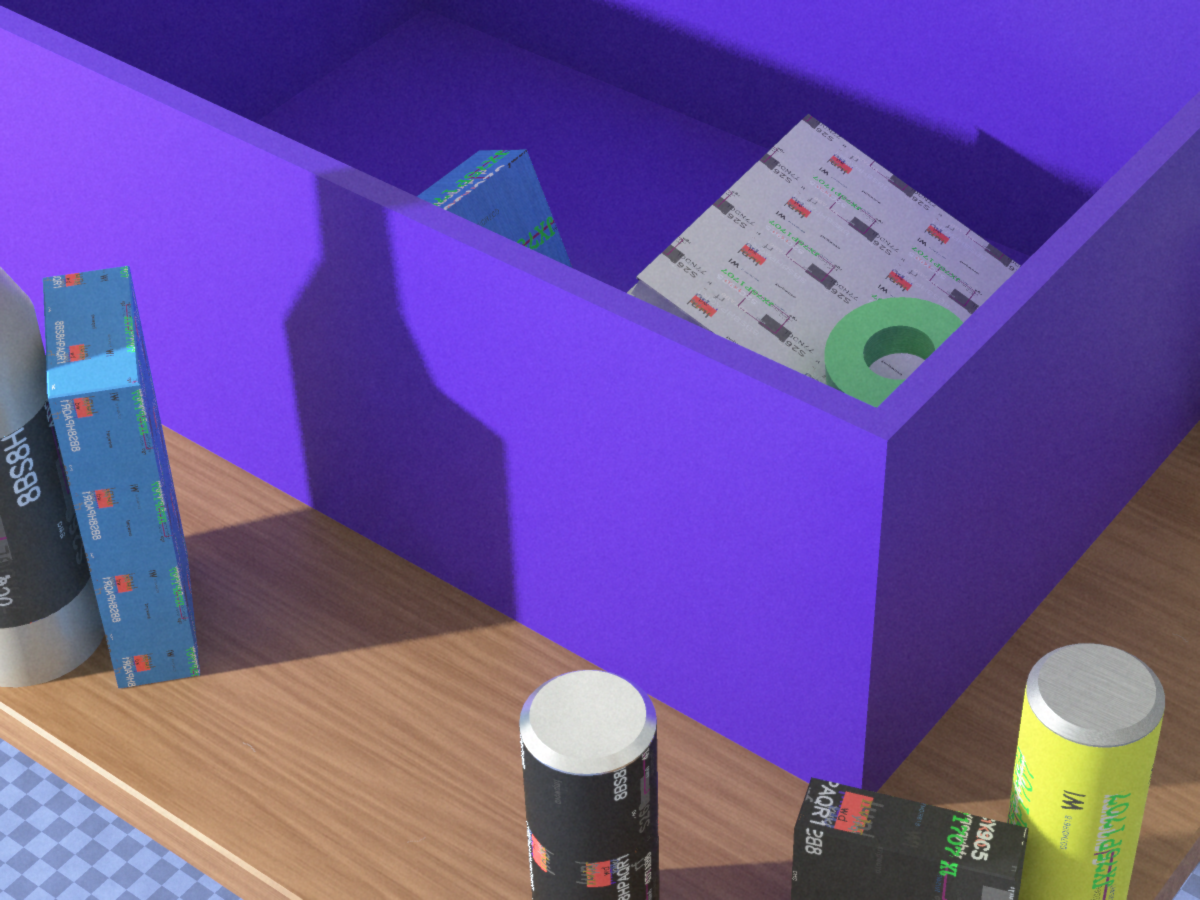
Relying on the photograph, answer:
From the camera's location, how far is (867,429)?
900 mm

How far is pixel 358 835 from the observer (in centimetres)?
104.0

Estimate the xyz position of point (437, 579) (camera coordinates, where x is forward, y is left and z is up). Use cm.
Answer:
(115.6, 7.9, -6.3)

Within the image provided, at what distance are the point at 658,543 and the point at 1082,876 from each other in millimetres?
226

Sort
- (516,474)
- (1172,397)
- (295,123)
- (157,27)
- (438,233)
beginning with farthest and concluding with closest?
(295,123), (157,27), (1172,397), (516,474), (438,233)

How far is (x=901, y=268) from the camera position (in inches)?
46.50

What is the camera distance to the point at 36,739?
1.097 meters

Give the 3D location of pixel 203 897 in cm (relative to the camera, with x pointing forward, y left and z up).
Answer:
(213.9, 35.8, -40.4)

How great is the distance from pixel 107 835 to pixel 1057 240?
1.443m

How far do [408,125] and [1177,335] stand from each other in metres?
0.516

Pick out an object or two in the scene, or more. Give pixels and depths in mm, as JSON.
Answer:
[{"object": "can", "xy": [1084, 770], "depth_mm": 909}]

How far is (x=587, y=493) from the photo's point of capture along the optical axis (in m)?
1.038

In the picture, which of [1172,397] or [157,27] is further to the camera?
[157,27]

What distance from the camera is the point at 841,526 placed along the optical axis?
0.940 m

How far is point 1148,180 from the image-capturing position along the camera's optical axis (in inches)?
39.90

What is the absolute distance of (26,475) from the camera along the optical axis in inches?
40.76

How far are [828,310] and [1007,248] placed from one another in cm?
24.6

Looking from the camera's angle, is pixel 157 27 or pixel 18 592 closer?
pixel 18 592
